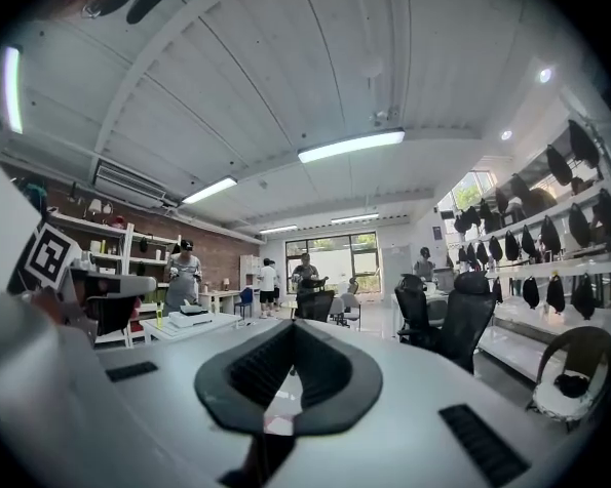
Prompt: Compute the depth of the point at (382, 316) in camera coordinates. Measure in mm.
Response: 3456 millimeters.

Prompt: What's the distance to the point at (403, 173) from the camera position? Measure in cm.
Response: 248.7 centimeters.

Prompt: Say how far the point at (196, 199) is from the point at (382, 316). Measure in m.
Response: 4.742 meters.

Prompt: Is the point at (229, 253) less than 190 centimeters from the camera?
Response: Nope.

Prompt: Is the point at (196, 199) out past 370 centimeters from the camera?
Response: Nope.

